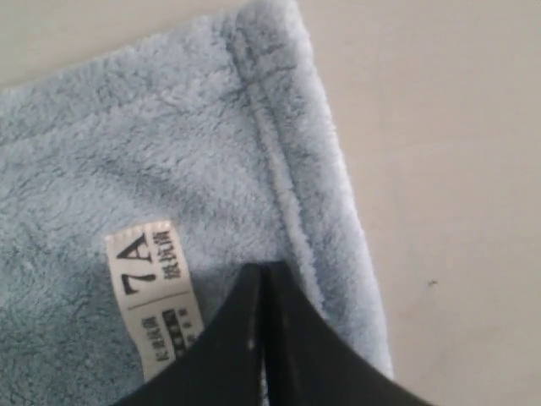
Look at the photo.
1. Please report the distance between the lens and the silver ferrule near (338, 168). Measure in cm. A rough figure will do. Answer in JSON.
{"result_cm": null}
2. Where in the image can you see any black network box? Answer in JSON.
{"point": null}
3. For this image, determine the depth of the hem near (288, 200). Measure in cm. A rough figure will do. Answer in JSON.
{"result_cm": 11}
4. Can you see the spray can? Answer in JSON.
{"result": false}
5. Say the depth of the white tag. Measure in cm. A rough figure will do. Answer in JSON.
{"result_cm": 11}
